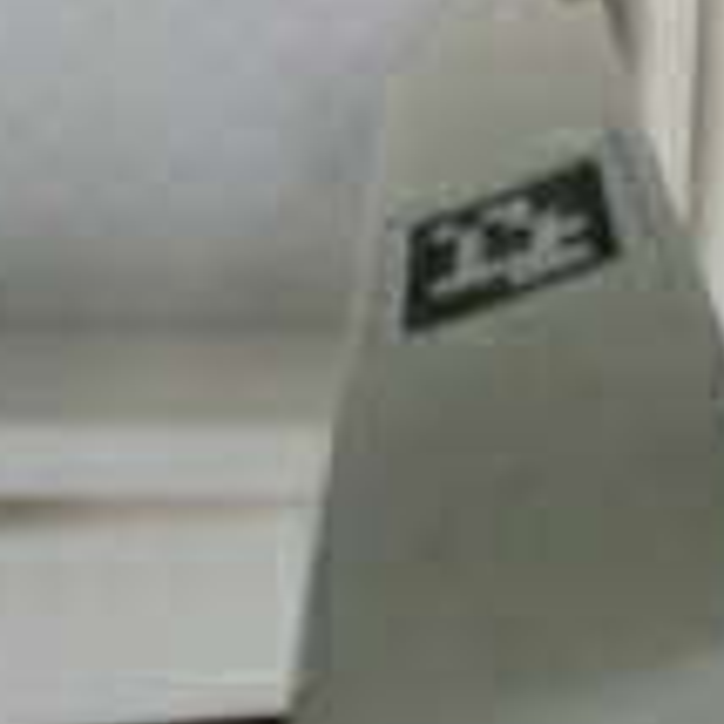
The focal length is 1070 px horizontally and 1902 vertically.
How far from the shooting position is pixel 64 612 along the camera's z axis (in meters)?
0.18

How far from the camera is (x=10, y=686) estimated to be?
0.18 metres

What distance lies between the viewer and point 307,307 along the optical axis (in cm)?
19.0

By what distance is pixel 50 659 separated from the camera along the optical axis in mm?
177

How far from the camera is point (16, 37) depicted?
0.606ft

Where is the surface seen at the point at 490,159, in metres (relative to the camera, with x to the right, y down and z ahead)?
(0.015, -0.013, 0.126)

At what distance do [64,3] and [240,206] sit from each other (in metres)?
0.03

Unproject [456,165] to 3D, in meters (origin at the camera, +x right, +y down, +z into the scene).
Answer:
(0.011, -0.013, 0.128)

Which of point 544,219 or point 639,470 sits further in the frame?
point 544,219

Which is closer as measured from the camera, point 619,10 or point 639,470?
point 639,470

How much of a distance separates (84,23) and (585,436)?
0.12 m

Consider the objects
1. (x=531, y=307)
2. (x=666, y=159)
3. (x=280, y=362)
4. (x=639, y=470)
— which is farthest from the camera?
(x=280, y=362)

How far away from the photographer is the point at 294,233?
0.19 meters

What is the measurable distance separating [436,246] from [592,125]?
2.6 cm

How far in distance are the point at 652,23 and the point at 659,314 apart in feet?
0.23

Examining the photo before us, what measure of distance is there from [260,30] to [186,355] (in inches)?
1.31

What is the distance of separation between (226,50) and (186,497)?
0.139ft

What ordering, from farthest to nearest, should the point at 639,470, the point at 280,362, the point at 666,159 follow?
the point at 280,362 → the point at 666,159 → the point at 639,470

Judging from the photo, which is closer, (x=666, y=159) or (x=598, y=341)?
(x=598, y=341)

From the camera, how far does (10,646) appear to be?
177mm

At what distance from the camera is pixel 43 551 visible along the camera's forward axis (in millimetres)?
174

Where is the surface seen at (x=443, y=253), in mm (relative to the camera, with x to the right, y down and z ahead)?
(8, -6, 110)

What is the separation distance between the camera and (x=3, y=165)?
0.19 m
